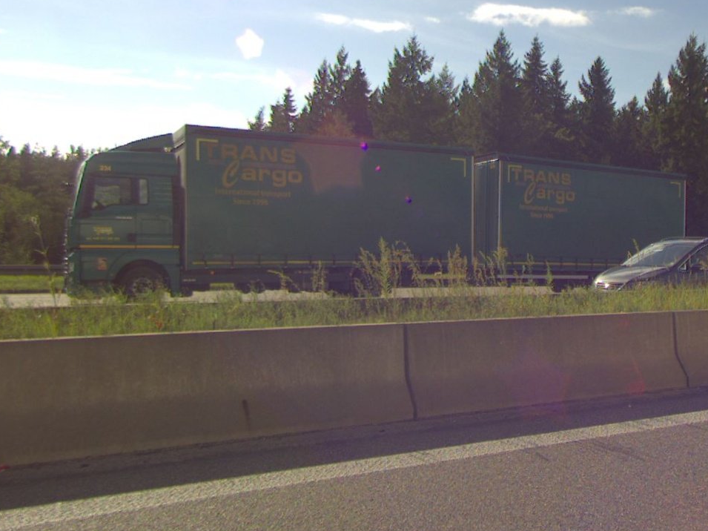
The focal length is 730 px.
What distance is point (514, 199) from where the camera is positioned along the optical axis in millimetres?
22065

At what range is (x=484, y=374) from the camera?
7070 mm

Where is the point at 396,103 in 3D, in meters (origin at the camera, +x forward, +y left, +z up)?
(67.61, -4.08, 14.45)

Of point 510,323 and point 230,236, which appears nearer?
point 510,323

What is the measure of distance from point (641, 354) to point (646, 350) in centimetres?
9

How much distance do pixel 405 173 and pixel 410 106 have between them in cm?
5081

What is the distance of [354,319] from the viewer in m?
7.57

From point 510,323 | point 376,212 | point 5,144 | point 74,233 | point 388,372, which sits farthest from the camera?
point 5,144

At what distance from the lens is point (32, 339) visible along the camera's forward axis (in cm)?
558

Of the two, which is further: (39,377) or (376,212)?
(376,212)

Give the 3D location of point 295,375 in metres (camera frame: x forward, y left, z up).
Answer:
(6.36, 0.48, -0.90)

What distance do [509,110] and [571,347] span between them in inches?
2693

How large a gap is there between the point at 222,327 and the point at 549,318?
326 cm

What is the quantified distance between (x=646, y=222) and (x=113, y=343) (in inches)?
815

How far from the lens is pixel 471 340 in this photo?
23.2 feet

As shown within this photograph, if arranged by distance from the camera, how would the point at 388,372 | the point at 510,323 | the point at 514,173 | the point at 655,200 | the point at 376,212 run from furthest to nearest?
the point at 655,200 → the point at 514,173 → the point at 376,212 → the point at 510,323 → the point at 388,372

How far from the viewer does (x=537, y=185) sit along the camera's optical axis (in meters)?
21.3

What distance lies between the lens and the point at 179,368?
6004mm

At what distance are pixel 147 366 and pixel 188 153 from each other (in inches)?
544

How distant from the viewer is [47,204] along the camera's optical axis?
72499 millimetres

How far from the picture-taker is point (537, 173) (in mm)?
21288

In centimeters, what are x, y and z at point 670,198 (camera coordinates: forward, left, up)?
(2355, -1072, 218)

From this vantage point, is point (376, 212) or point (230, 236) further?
point (376, 212)
